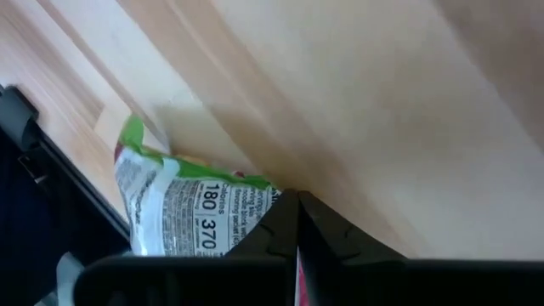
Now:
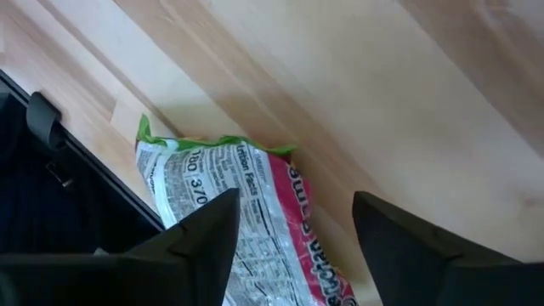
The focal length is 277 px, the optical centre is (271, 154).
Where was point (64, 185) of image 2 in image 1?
[36, 181]
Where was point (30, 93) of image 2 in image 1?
[5, 87]
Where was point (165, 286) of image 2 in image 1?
on the gripper
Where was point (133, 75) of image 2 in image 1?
[127, 82]
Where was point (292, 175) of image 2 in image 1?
hidden
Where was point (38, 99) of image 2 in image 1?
[14, 94]
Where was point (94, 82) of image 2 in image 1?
[82, 84]
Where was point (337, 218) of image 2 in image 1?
hidden
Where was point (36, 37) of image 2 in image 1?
[21, 27]
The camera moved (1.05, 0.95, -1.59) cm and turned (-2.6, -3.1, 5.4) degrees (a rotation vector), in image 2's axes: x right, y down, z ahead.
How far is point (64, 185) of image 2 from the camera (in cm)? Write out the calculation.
Same point in image 1: (36, 181)
Lens distortion: small
Corrected for the turn = (36, 181) rotated by (2.6, 3.1, -5.4) degrees = (64, 188)
Parallax in y = 188 - 185 = 3 px, too small to triangulate
Depth ≈ 64.8 cm
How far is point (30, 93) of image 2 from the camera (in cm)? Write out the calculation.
Same point in image 1: (5, 87)
Lens distortion: small
Corrected for the turn = (5, 87) rotated by (2.6, 3.1, -5.4) degrees = (25, 101)
Parallax in y = 101 - 93 = 8 px, too small to triangulate
Depth ≈ 23.0 cm
